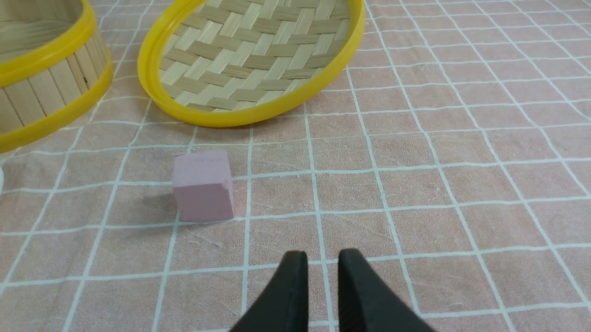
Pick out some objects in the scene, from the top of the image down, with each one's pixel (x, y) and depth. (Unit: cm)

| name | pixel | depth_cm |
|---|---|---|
| yellow woven bamboo basket | [209, 63] | 42.0 |
| yellow woven bamboo basket | [56, 64] | 34.6 |
| pink cube | [202, 184] | 26.0 |

